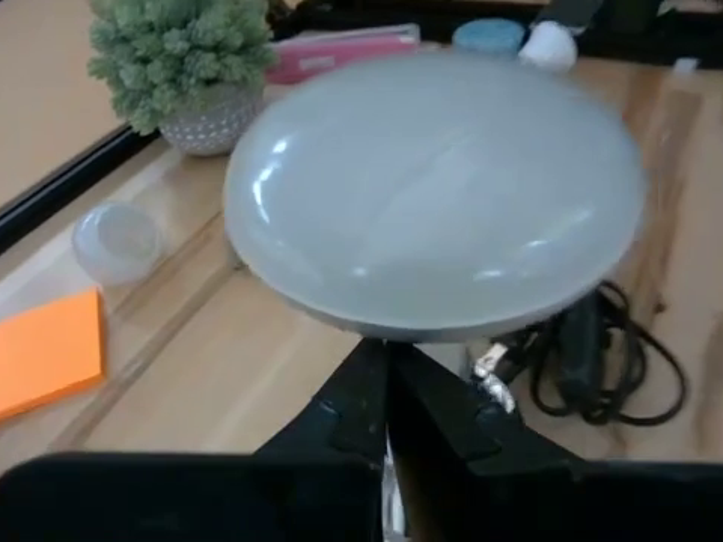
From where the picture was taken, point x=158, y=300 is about 31.8 centimetres away.
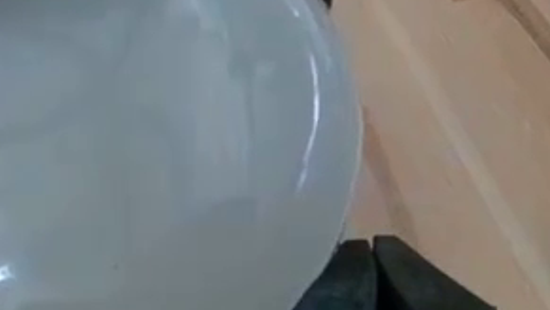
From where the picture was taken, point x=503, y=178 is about 28.3 centimetres away.
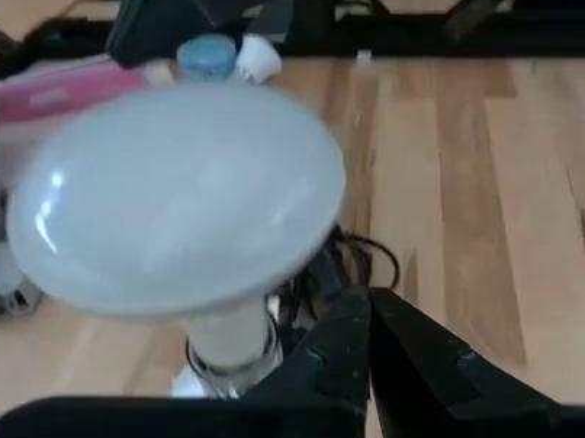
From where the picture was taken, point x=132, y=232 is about 12.7 centimetres away.
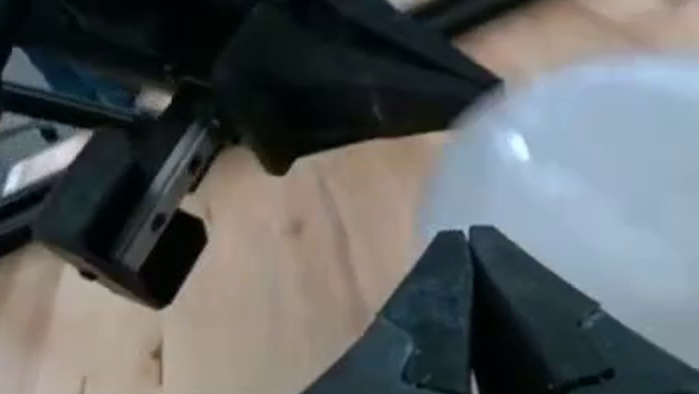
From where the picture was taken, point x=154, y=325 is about 43.4 centimetres away.
